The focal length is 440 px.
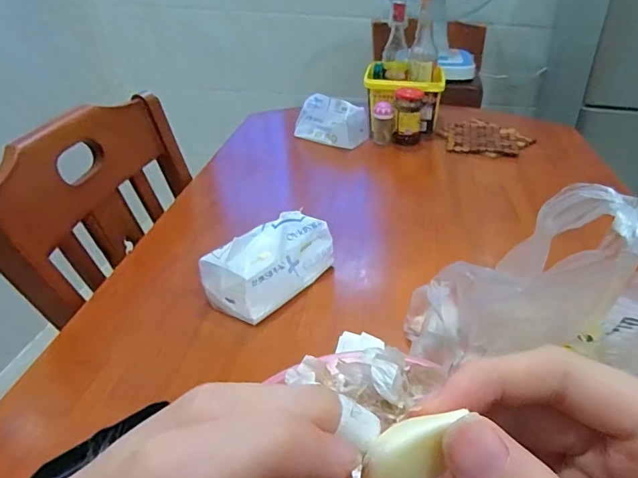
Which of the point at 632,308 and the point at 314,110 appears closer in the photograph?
the point at 632,308

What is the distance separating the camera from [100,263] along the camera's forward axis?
0.729 meters

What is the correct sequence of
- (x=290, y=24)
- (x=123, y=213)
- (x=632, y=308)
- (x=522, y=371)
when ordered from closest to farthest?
(x=522, y=371) < (x=632, y=308) < (x=123, y=213) < (x=290, y=24)

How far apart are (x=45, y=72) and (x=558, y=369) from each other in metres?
2.088

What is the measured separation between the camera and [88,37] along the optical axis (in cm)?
191.1

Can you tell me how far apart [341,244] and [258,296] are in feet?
0.651

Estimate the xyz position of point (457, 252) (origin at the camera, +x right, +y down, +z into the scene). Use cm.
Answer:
(22.3, 2.2, 66.4)

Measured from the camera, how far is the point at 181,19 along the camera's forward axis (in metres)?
1.971

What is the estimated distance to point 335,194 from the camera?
0.828m

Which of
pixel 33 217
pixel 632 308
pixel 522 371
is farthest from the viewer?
pixel 33 217

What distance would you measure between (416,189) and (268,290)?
1.420 feet

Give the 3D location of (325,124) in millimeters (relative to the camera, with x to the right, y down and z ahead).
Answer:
(26, -259, 1050)

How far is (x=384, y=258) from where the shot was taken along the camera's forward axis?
2.205 ft

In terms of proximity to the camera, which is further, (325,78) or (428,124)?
(325,78)

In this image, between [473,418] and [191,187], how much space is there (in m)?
0.849

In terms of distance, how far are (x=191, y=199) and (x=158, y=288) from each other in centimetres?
24.3

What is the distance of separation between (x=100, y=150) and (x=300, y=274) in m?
0.408

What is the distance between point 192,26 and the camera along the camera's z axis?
6.466ft

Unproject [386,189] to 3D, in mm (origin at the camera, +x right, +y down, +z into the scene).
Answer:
(140, -94, 856)

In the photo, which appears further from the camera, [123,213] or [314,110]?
[314,110]

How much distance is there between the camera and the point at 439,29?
1.445m

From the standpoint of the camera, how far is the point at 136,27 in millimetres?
1975

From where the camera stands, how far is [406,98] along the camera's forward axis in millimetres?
979
